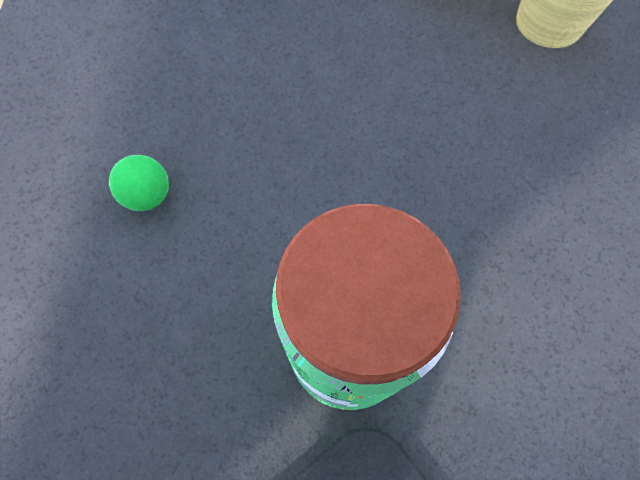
Operator: Checking: how far is the jar seen at [364, 304] from my camera right now?
Robot: 176 mm.
Operator: Estimate the distance between the camera and the ball seen at [138, 182].
Robot: 316 mm.
Operator: Not the pixel distance, the real one: how far is the jar seen at [364, 304] from the ball seen at [138, 182]?
Robot: 207 mm.
Operator: Using depth, how far is the point at [295, 213] from the point at [128, 46]?
Robot: 221 mm.
